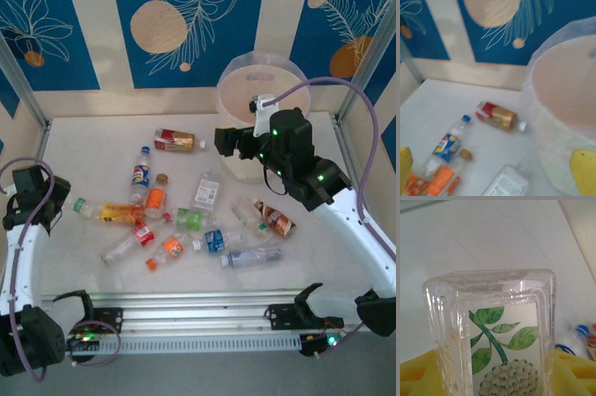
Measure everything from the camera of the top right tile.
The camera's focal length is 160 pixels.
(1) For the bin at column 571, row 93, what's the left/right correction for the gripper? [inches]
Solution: Just about 8.2 in right.
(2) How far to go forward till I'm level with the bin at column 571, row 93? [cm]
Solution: Estimated 30.6 cm.
